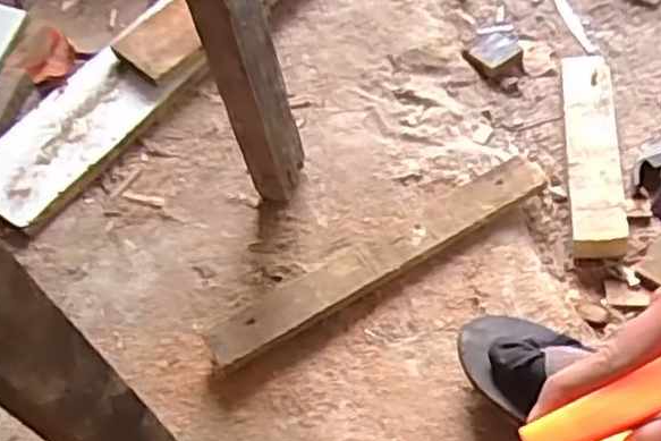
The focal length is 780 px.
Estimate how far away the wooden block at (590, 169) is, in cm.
86.1
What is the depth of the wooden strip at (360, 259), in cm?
78.0
